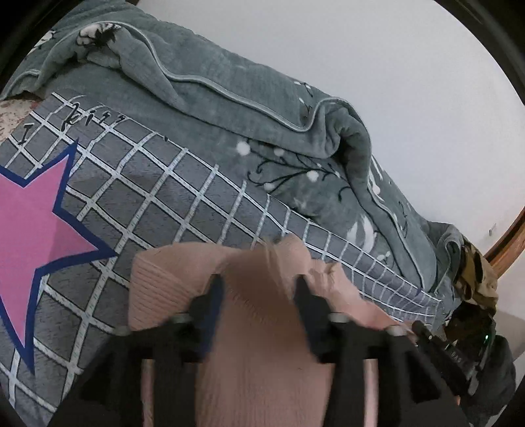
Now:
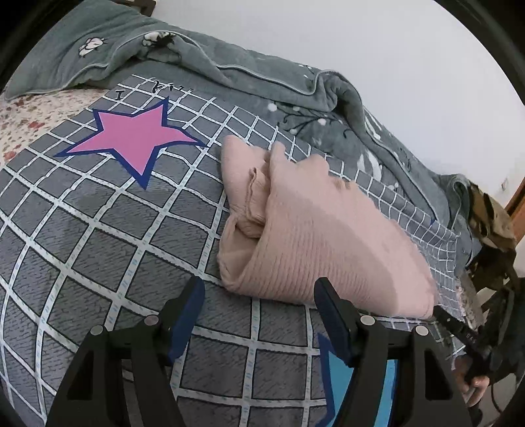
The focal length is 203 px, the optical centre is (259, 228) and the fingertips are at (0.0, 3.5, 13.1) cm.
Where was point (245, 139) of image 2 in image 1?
[184, 221]
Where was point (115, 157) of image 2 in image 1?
out of view
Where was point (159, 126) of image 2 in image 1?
[49, 211]
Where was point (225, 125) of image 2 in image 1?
[153, 197]
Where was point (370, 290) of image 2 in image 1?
out of view
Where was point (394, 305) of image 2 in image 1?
out of view
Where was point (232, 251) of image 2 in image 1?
out of view
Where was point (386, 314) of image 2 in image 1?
out of view
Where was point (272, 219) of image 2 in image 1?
out of view
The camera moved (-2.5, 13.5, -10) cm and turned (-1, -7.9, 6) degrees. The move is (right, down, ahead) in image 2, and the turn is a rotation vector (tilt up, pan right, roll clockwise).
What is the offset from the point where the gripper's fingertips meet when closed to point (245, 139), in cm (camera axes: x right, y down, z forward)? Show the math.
Same point in image 1: (184, 221)
Lens distortion: too large to triangulate
Depth ≈ 29.1 cm
Right of the camera ≈ -2.1 cm
Down from the camera ≈ -13.7 cm
From the fingertips = (right, down, depth) − fingertips = (-2.1, -13.7, 29.1) − (0.0, 3.5, 13.1) = (-2.1, -17.2, 16.0) cm
Would the fingertips close on that exact spot? no
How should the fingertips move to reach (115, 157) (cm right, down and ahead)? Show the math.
Same point in image 1: out of view, so can't triangulate
Depth ≈ 15.4 cm
Right of the camera ≈ -14.2 cm
Down from the camera ≈ -7.0 cm
From the fingertips = (right, down, depth) − fingertips = (-14.2, -7.0, 15.4) − (0.0, 3.5, 13.1) = (-14.2, -10.5, 2.3) cm
Would the fingertips close on that exact spot? no
